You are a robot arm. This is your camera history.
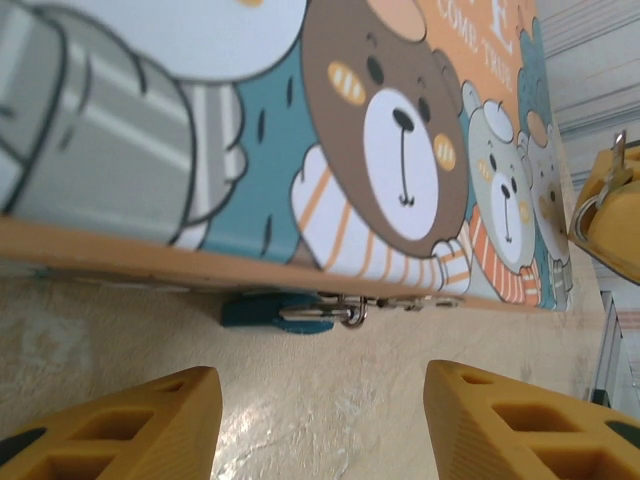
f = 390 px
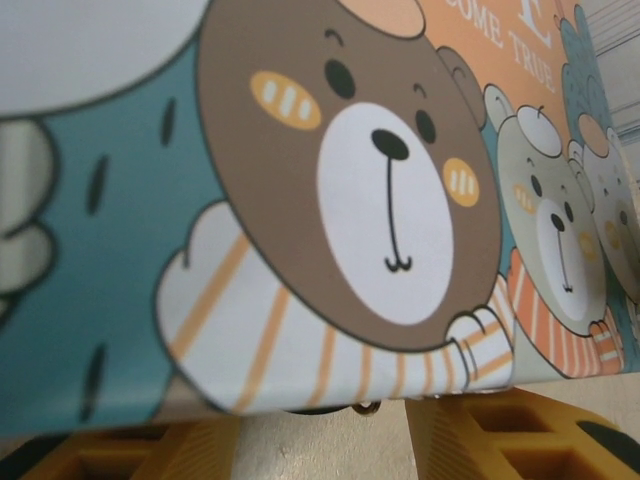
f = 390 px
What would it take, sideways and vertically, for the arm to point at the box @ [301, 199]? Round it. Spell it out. Zero centimetres to the left, then five centimetres up
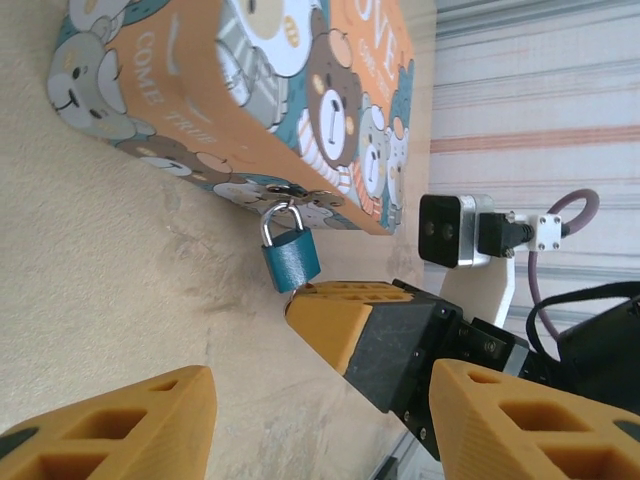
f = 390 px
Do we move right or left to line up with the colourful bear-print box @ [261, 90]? Left
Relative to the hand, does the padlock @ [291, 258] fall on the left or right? Left
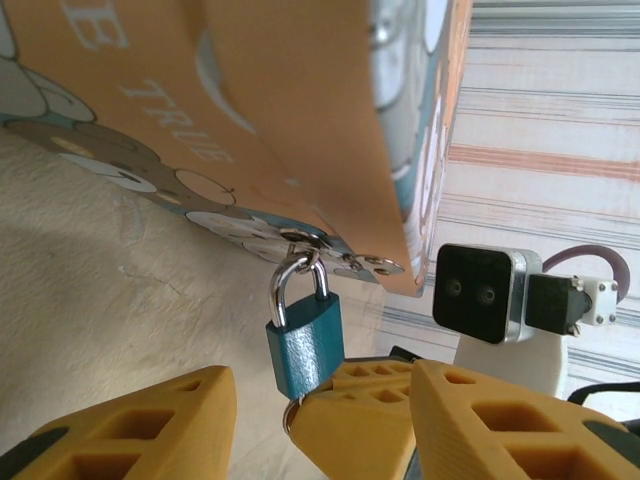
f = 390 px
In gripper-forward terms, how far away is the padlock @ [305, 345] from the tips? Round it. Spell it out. Two centimetres
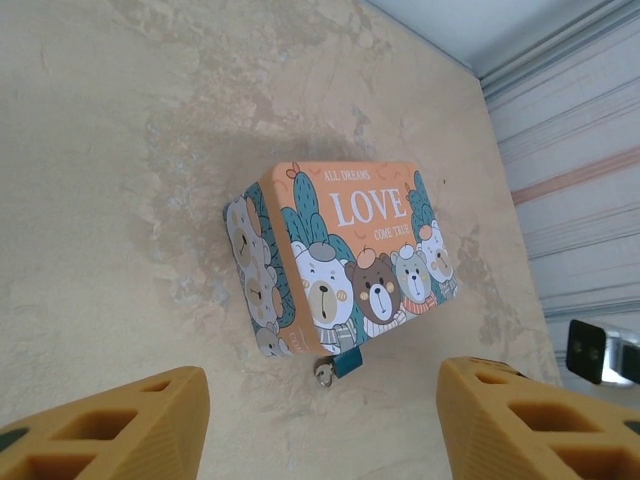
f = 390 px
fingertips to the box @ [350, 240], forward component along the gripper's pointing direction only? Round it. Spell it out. Eighteen centimetres
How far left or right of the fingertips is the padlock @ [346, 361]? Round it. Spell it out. Two centimetres to the right
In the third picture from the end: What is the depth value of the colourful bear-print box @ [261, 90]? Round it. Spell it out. Eleven centimetres
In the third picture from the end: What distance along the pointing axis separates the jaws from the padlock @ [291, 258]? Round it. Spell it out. Nine centimetres
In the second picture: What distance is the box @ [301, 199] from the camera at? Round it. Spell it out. Five centimetres
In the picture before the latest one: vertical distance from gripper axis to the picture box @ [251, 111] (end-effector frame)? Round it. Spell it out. Six centimetres up
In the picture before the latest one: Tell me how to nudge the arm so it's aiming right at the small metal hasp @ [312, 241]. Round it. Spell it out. Zero centimetres to the left, then two centimetres up
